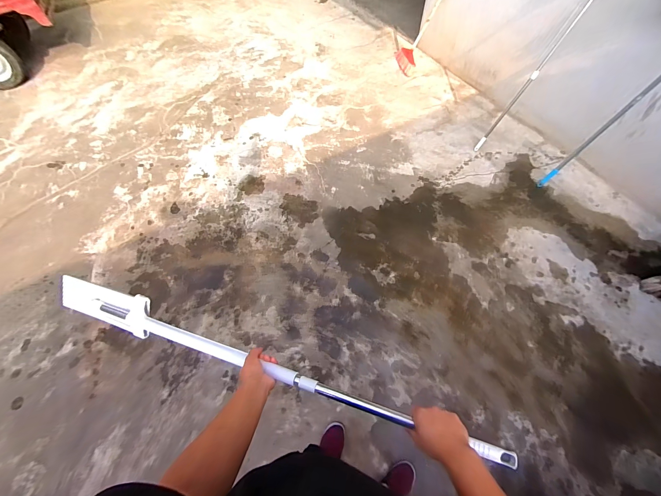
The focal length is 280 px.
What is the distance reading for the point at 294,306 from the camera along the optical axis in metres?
1.528

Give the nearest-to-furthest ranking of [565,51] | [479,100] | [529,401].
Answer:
[529,401], [565,51], [479,100]

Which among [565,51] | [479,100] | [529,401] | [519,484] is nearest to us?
[519,484]

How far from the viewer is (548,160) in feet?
5.994

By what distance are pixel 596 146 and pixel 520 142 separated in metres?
0.421

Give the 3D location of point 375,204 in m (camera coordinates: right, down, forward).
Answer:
(0.286, -0.277, 1.797)

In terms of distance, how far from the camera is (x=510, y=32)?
5.996 ft

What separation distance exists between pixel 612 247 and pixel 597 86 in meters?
0.885

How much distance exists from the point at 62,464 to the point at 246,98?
2.440 meters

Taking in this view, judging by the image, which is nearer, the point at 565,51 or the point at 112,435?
the point at 112,435

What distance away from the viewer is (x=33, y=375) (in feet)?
4.536

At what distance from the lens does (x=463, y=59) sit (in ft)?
7.033

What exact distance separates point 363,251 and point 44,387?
174.4 centimetres

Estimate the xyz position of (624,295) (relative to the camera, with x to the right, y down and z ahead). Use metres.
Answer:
(1.430, 0.232, 1.381)

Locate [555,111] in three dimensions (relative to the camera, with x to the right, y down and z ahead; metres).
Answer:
(1.405, -0.849, 1.773)

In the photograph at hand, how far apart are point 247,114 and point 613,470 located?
9.085ft

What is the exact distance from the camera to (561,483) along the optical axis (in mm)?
1064

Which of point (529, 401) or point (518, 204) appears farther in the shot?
point (518, 204)

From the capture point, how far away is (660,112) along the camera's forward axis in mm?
1408

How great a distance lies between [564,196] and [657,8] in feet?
2.895

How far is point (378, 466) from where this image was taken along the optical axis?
1146 millimetres

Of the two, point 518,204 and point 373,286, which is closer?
point 373,286

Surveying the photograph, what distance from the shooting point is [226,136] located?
2.111 meters
